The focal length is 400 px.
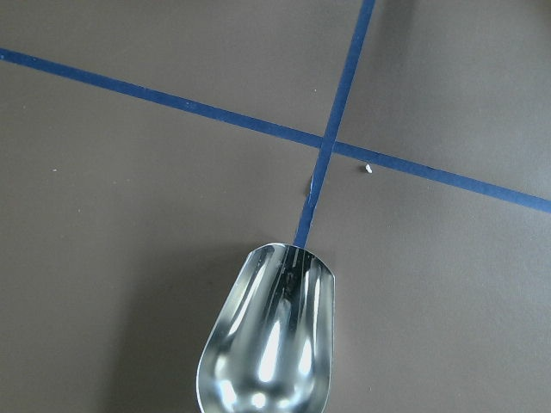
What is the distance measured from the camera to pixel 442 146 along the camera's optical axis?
0.332 metres

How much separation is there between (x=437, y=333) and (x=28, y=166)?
0.368 m

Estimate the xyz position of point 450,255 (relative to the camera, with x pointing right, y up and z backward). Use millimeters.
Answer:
(144, -41, -329)

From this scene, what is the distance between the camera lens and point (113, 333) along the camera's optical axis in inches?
12.98

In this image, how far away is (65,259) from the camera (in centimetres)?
33.2

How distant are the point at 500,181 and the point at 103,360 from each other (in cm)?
36.1

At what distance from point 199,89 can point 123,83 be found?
2.54 inches

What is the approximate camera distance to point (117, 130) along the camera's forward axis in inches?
13.20

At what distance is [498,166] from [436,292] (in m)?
0.117

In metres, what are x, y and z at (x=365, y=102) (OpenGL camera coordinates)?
(0.075, 0.086, -0.334)

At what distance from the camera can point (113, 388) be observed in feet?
1.077

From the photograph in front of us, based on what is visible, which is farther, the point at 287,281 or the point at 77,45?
the point at 77,45

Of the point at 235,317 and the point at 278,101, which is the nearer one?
the point at 235,317

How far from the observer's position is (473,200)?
33.0 centimetres

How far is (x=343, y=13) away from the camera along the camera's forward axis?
0.336 m

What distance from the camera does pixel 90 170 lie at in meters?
0.334

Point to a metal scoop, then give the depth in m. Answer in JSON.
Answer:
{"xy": [271, 345], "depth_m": 0.302}
